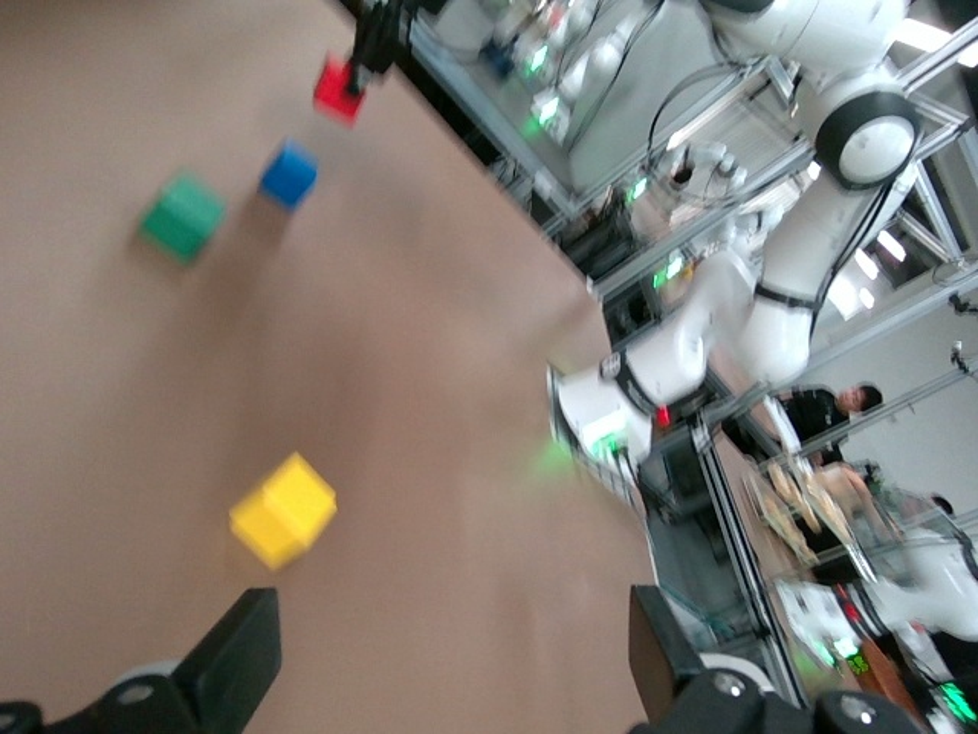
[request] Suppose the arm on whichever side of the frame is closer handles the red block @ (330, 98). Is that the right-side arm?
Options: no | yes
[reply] no
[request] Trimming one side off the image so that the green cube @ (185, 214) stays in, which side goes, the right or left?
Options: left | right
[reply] right
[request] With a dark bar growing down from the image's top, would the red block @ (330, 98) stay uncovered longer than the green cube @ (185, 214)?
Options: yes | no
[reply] no
